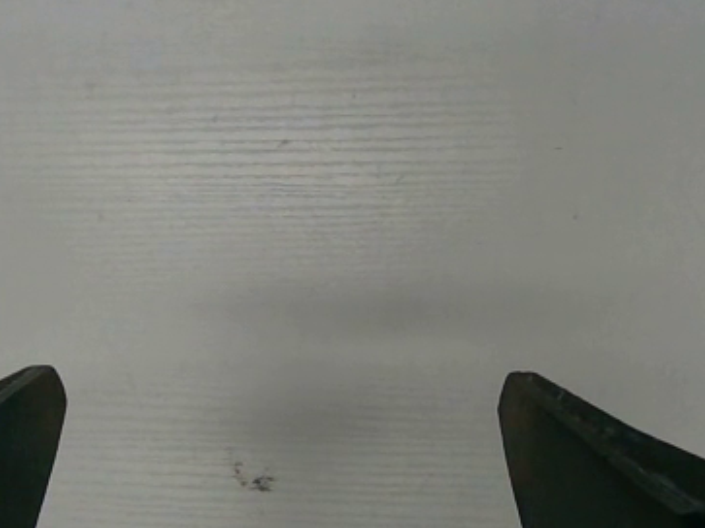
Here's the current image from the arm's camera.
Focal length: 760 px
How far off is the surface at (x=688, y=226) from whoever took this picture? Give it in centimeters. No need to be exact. Approx. 29cm
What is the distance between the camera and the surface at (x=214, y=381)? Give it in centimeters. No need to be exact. Approx. 28cm
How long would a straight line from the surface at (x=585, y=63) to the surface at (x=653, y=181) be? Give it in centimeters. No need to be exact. Approx. 5cm
